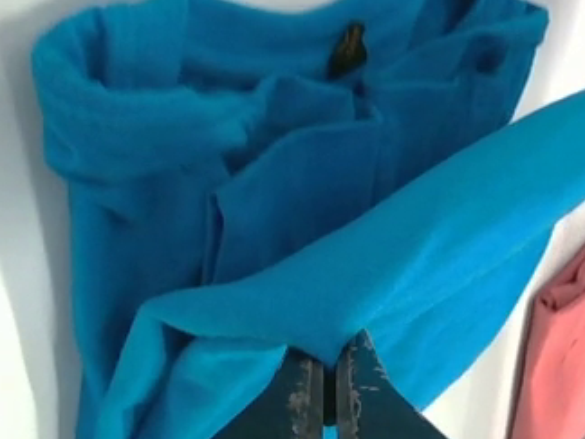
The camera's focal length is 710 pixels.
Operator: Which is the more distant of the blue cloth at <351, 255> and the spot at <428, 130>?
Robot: Of the blue cloth at <351, 255> and the spot at <428, 130>, the more remote from the camera is the spot at <428, 130>.
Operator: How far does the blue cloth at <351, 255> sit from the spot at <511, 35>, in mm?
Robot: A string stretched from the spot at <511, 35> to the blue cloth at <351, 255> would measure 186 mm.
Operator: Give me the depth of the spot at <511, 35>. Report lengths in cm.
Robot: The distance between the lens and the spot at <511, 35> is 30.9 cm.
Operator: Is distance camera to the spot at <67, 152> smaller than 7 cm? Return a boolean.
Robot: false
